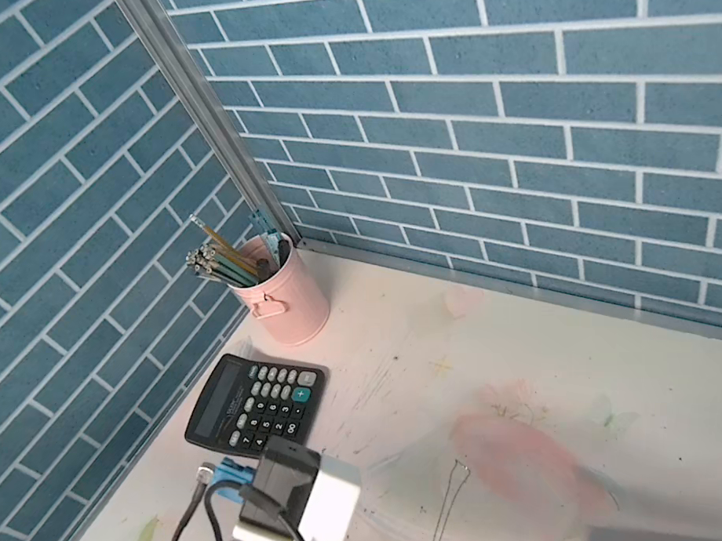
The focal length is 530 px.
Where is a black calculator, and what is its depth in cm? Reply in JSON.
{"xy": [257, 399], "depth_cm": 66.0}
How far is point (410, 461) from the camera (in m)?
0.574
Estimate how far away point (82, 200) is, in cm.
63.4
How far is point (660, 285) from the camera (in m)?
0.568
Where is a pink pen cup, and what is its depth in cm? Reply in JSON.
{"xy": [289, 304], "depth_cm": 67.3}
